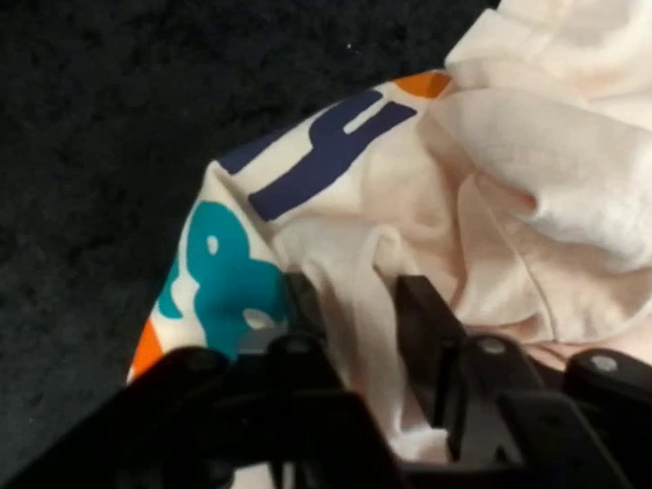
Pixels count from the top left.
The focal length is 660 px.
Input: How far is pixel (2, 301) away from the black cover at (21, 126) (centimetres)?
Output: 5.4
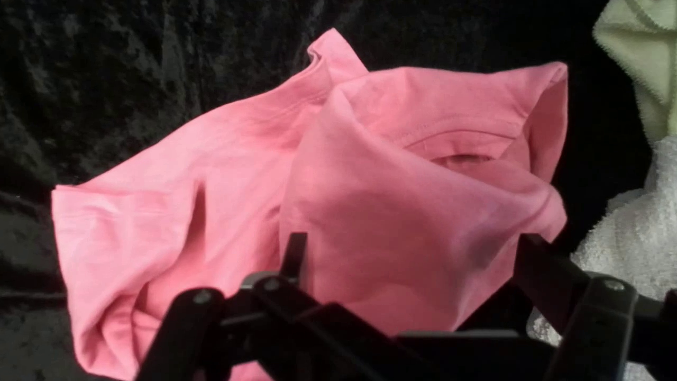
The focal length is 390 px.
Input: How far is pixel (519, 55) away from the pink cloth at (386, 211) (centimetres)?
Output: 16.2
